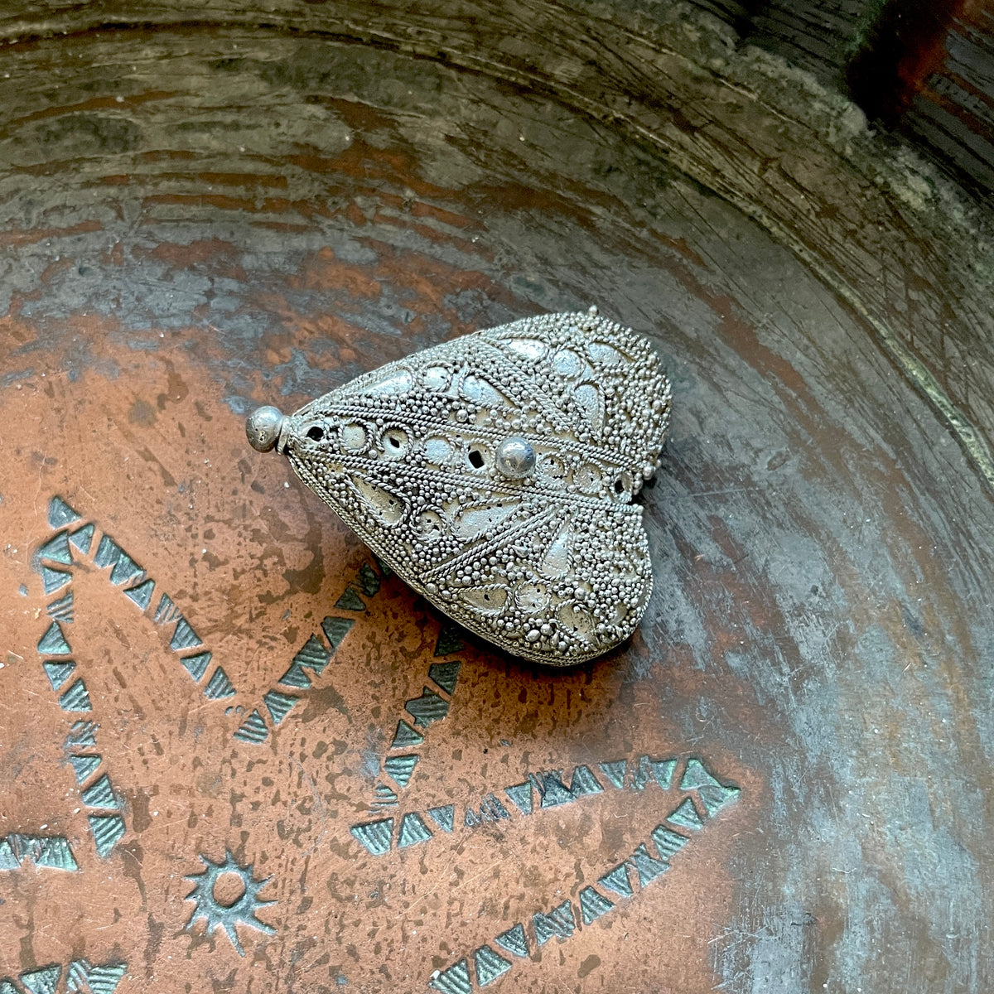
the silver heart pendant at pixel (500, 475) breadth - 5.3 cm.
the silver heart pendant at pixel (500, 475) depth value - 19.8 cm.
